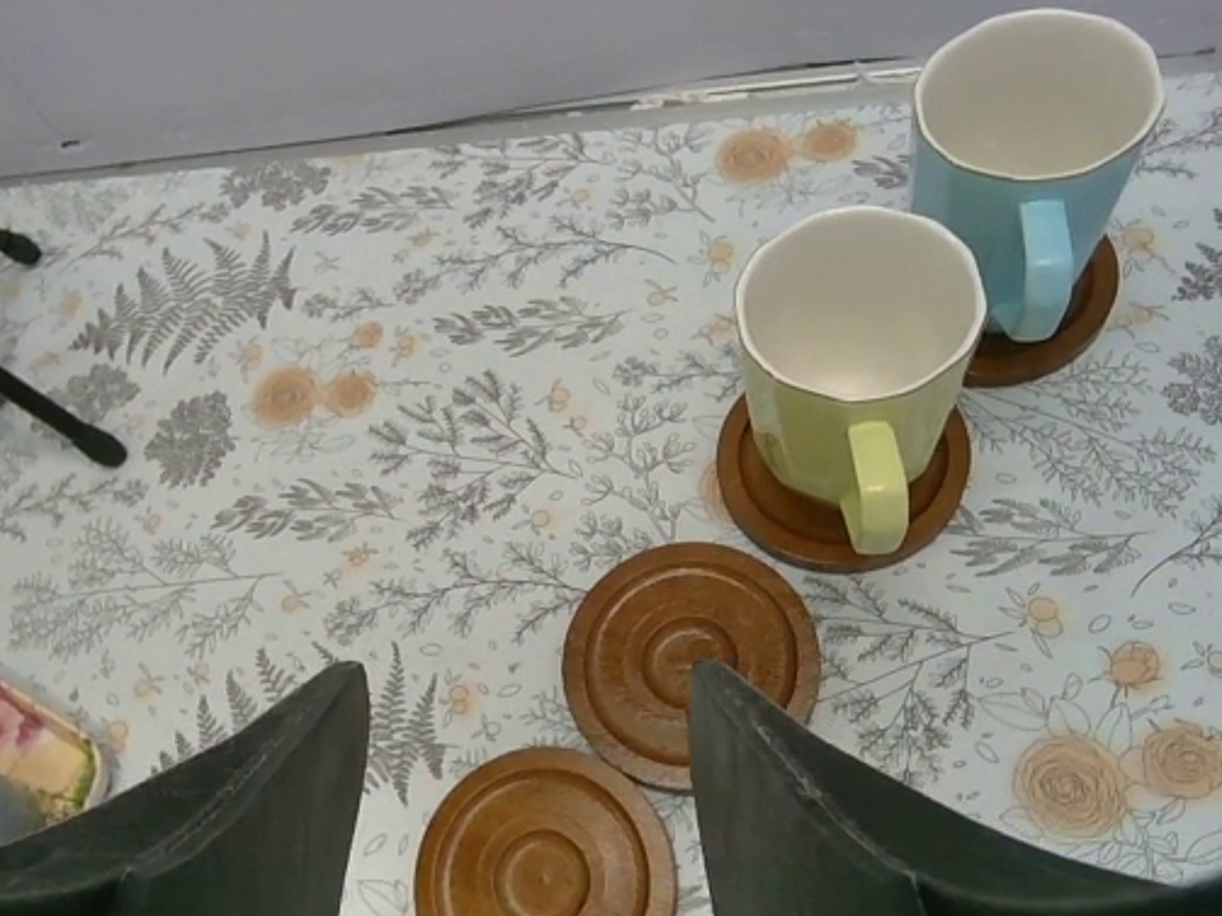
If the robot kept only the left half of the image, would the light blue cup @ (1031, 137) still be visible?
No
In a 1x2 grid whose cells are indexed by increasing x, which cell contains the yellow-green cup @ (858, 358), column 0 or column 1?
Column 1
